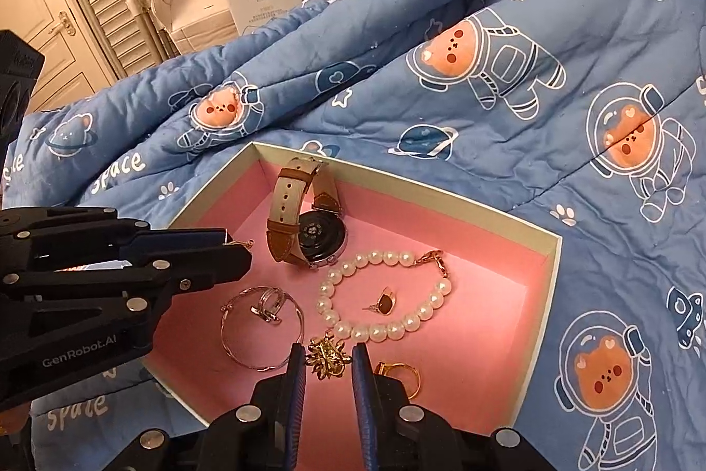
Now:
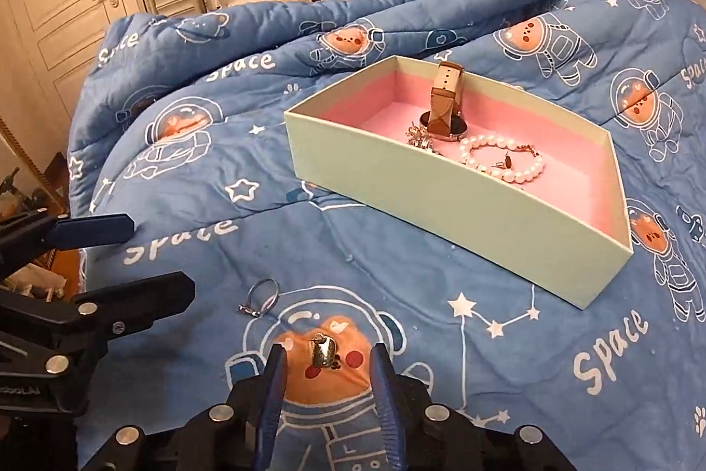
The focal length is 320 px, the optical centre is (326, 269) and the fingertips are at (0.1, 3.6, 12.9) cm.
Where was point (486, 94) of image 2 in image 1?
[366, 186]
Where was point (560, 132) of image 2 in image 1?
[474, 233]
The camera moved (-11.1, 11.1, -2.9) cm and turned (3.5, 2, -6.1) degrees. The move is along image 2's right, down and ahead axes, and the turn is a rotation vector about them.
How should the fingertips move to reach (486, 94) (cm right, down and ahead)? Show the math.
Same point in image 1: (366, 186)
Lens distortion: too large to triangulate
Depth by eye ≈ 21.2 cm
Right of the camera ≈ 13.3 cm
Down from the camera ≈ -14.6 cm
From the fingertips = (right, down, depth) − fingertips = (13.3, -14.6, 21.2) − (0.1, 3.6, 12.9) = (13.2, -18.2, 8.3) cm
Between the fingers? no
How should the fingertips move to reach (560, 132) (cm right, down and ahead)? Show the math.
Same point in image 1: (474, 233)
Lens distortion: too large to triangulate
Depth by eye ≈ 19.0 cm
Right of the camera ≈ 19.0 cm
Down from the camera ≈ -11.2 cm
From the fingertips = (right, down, depth) − fingertips = (19.0, -11.2, 19.0) − (0.1, 3.6, 12.9) = (18.9, -14.8, 6.1) cm
Between the fingers? no
